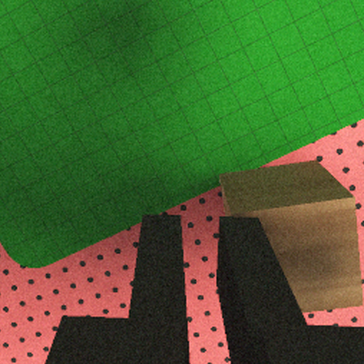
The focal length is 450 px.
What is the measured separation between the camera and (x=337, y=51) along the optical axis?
0.16 meters

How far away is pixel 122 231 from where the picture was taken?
188 millimetres

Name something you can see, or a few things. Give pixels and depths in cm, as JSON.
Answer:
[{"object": "block", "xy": [304, 228], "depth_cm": 14.5}]

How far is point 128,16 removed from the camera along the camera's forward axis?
0.16 metres

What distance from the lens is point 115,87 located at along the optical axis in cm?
16.5

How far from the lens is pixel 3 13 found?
154 millimetres
